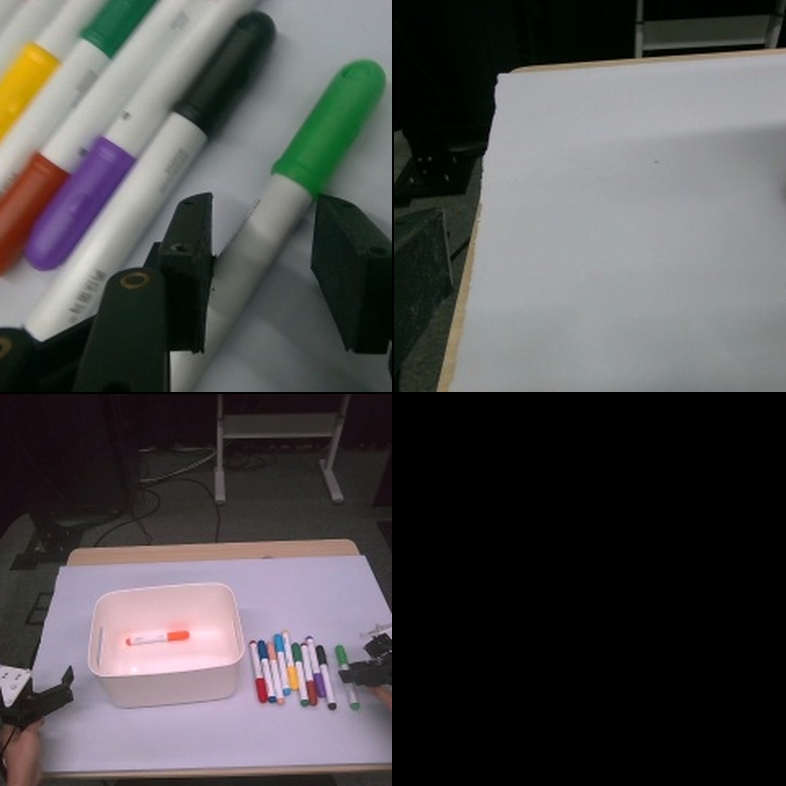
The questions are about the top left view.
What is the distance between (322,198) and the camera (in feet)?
0.316

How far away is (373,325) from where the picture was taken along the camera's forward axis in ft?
0.225

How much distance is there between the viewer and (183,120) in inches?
4.56

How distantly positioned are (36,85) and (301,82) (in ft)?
0.314

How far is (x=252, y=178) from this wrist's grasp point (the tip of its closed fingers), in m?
0.017

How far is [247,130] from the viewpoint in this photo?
0.124 m

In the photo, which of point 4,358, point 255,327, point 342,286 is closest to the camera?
point 4,358

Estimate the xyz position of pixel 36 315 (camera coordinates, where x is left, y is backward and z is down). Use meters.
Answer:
(0.049, -0.113, 0.037)

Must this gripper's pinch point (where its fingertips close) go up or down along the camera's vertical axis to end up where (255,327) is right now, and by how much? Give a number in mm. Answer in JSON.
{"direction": "down", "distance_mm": 32}

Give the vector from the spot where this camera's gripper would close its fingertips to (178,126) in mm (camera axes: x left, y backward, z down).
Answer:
(25, -5, -31)

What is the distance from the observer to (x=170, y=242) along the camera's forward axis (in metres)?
0.074

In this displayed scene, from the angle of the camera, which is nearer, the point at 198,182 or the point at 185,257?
the point at 185,257

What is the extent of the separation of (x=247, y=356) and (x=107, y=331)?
0.065 m

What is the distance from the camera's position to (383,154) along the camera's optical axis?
0.110m

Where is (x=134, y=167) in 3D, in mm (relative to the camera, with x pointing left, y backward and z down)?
(20, -118, -9)

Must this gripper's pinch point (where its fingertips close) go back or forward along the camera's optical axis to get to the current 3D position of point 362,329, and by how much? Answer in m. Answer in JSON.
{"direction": "back", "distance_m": 0.042}

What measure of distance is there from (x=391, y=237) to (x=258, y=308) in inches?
1.84

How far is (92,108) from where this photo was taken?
0.412 ft

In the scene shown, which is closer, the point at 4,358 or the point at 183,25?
the point at 4,358

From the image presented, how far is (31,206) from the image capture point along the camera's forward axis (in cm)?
12.2

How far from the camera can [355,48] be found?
12.1 centimetres

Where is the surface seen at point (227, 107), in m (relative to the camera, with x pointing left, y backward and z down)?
(-0.011, -0.118, -0.030)

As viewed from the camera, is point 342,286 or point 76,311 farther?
point 76,311

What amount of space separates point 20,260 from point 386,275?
11.9 centimetres

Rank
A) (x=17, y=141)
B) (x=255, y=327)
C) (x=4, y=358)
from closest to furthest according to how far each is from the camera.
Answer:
(x=4, y=358) < (x=255, y=327) < (x=17, y=141)

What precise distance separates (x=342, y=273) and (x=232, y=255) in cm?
3.8

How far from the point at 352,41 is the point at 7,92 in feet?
0.412
